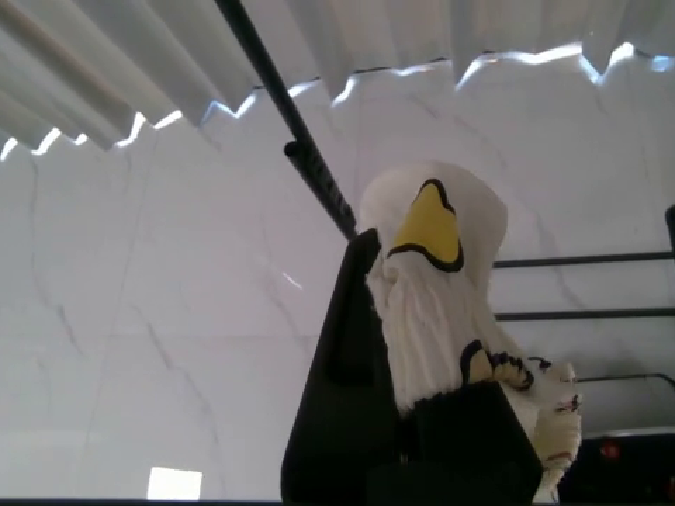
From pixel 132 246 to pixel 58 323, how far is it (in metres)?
0.347

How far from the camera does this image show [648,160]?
3.877 feet

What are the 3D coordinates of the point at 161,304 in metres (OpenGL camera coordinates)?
(-0.550, -0.161, -1.427)

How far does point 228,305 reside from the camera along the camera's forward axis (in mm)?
1363

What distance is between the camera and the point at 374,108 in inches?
57.81

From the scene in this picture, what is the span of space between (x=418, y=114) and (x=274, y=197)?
51.9 centimetres

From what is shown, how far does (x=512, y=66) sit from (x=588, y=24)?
221 mm

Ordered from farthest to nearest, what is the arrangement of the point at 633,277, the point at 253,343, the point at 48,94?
the point at 48,94 → the point at 253,343 → the point at 633,277

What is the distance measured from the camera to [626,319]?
106.9 centimetres

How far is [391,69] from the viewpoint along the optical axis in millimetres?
1497

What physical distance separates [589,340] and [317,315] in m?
0.690

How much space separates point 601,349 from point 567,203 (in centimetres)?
38.9

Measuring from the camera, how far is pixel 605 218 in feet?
3.813

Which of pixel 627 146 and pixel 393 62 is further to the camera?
pixel 393 62

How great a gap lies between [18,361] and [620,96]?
6.607 feet

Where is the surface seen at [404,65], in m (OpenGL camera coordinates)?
(0.218, 0.609, -1.472)

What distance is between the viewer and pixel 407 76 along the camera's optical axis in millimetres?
1473

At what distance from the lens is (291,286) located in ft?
4.369

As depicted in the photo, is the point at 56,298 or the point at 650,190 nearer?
the point at 650,190

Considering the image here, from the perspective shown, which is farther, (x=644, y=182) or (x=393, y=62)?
(x=393, y=62)

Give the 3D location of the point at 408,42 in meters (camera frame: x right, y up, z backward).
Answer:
(0.220, 0.647, -1.394)

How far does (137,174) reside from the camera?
5.373 feet

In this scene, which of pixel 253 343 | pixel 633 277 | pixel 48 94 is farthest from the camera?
pixel 48 94
